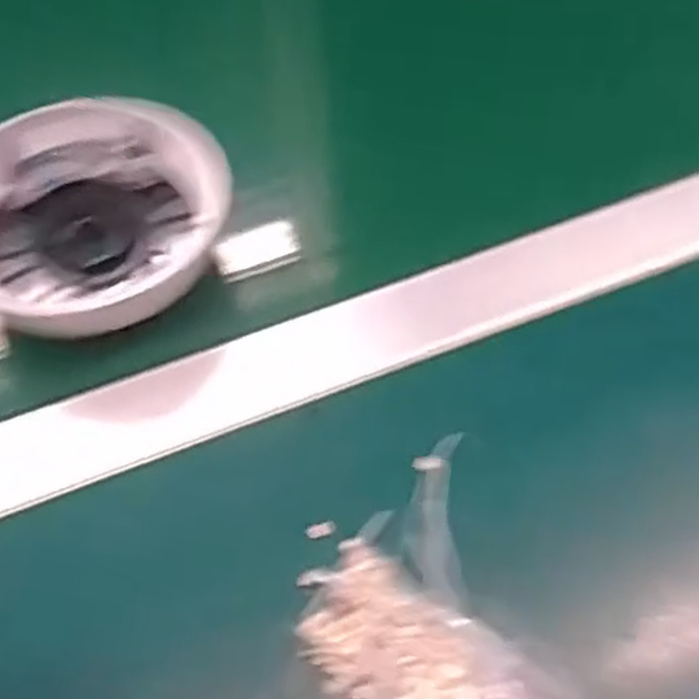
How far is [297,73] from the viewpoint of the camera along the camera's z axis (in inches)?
36.75

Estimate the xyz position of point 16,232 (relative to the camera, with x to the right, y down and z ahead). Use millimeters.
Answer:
(-149, -52, 414)

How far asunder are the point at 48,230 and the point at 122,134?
0.06m

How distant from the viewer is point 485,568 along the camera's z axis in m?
0.40

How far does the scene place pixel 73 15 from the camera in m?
0.82

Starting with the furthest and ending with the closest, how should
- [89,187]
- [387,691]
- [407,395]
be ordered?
[89,187] → [407,395] → [387,691]

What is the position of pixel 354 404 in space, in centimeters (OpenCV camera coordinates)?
(0.2, 2.3, 37.6)

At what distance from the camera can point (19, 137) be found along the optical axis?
416 mm

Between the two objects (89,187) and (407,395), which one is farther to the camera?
(89,187)

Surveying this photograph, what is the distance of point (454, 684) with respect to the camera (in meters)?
0.31

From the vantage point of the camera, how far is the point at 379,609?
12.80 inches

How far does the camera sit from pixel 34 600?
12.88 inches

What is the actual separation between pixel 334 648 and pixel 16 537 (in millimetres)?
124

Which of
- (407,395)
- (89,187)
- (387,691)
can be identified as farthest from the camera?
(89,187)

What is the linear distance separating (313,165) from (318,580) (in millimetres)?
734

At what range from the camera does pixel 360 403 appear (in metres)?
0.38

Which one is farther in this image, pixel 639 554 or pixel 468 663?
pixel 639 554

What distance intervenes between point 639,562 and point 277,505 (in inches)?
6.60

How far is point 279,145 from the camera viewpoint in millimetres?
967

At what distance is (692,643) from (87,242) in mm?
318

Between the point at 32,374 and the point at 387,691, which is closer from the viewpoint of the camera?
the point at 387,691

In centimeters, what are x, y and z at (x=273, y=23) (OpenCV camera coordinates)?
(-7.2, -30.8, 88.1)
